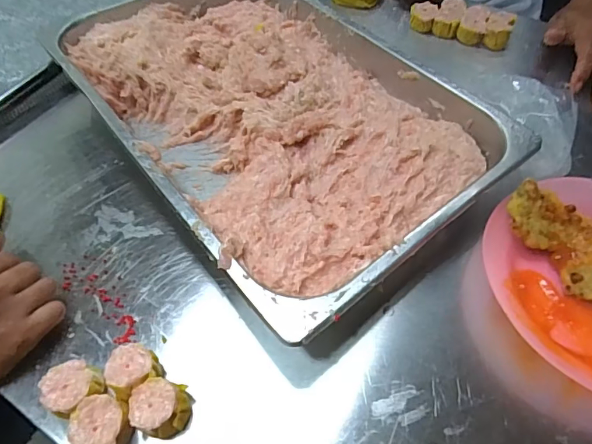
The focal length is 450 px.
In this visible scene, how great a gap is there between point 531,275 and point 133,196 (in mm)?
414

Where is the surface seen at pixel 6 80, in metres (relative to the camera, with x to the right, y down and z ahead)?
(-0.384, -0.189, 0.603)

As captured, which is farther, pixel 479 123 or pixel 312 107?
pixel 312 107

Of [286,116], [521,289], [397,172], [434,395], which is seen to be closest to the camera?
[434,395]

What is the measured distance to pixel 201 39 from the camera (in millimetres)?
553

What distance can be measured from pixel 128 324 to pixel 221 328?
0.08 meters

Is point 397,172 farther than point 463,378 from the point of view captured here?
Yes

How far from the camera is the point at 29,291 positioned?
1.253 feet

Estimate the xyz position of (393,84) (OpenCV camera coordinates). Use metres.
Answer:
(0.119, -0.168, 0.535)

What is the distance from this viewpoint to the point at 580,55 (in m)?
0.55

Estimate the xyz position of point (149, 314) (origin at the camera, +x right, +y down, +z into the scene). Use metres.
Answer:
(-0.131, 0.083, 0.412)

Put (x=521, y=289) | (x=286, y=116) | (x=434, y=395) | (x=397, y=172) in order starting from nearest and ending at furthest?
(x=434, y=395), (x=521, y=289), (x=397, y=172), (x=286, y=116)

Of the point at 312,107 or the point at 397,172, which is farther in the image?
the point at 312,107

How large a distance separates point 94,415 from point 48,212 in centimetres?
24.2

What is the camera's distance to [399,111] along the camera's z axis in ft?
1.63

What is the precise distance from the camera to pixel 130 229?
1.535ft

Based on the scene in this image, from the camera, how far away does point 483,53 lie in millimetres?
606

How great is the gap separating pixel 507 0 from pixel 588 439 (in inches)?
29.03

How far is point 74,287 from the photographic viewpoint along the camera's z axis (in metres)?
0.43

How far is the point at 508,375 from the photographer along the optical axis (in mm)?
372

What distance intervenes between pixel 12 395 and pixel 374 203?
0.34 meters

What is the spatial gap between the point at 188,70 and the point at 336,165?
24.5cm

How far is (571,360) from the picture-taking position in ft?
1.11
